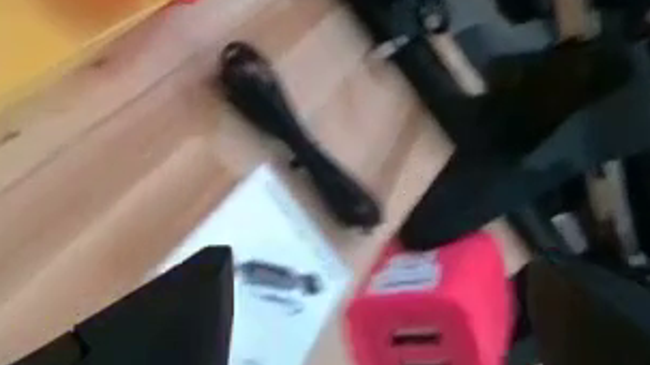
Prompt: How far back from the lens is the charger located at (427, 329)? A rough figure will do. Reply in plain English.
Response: Seen from the camera, the charger located at (427, 329) lies at a depth of 16 centimeters.

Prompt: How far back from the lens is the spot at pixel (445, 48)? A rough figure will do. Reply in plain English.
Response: Seen from the camera, the spot at pixel (445, 48) lies at a depth of 71 centimeters.

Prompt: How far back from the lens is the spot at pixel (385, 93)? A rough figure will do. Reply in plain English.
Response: Seen from the camera, the spot at pixel (385, 93) lies at a depth of 60 centimeters.

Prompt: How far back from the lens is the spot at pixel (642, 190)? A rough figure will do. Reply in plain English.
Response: Seen from the camera, the spot at pixel (642, 190) lies at a depth of 22 centimeters.

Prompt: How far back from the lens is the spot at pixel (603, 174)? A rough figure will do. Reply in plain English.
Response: Seen from the camera, the spot at pixel (603, 174) lies at a depth of 22 centimeters.

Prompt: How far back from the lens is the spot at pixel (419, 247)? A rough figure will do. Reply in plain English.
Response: Seen from the camera, the spot at pixel (419, 247) lies at a depth of 18 centimeters.

